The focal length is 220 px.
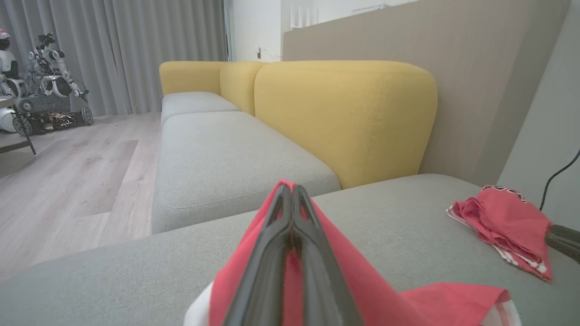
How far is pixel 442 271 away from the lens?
327 mm

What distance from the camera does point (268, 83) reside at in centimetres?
128.9

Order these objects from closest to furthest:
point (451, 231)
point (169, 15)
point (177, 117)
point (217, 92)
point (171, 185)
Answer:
point (451, 231), point (171, 185), point (177, 117), point (217, 92), point (169, 15)

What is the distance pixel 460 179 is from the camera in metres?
0.685

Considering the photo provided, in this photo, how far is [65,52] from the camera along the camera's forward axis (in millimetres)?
2550

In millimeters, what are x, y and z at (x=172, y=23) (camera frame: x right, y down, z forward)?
(-1598, -2040, 2920)

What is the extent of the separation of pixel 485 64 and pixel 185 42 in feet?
11.635

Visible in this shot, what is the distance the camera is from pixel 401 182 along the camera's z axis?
62.2 cm

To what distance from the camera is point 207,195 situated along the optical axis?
58.1 centimetres

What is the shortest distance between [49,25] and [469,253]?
13.833 ft

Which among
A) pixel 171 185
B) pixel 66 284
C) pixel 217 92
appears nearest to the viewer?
pixel 66 284

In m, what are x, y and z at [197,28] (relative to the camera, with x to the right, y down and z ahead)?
(-1.307, -2.057, 3.067)

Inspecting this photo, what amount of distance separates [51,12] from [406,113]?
3967 millimetres

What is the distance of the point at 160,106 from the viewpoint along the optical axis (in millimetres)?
3245

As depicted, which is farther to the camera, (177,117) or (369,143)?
(177,117)

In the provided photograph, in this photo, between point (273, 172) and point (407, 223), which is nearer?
point (407, 223)

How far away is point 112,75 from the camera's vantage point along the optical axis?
2.846 meters

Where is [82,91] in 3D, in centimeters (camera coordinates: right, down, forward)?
(-241.4, -94.8, 246.1)

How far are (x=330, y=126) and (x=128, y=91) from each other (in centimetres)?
338.4

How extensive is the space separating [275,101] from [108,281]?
1.099 m

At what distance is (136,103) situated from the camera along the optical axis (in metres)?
3.094

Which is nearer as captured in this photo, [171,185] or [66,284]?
[66,284]

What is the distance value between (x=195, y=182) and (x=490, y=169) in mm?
963
